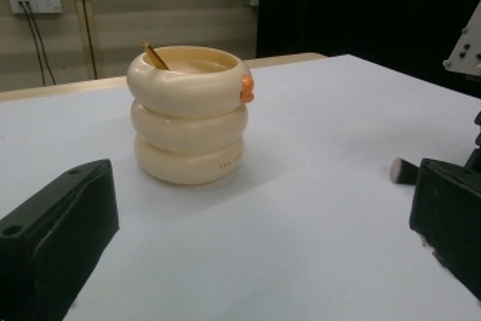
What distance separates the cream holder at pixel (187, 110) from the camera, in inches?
9.0 in
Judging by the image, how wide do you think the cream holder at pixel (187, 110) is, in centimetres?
9.4 cm
